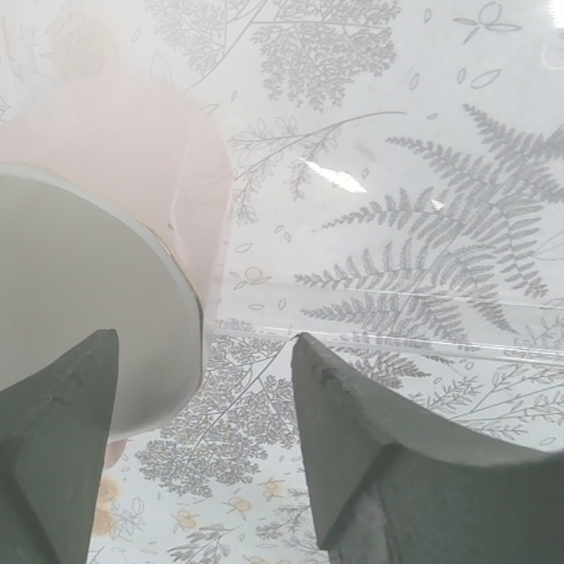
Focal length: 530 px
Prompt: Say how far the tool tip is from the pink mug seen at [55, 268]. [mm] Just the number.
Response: 53

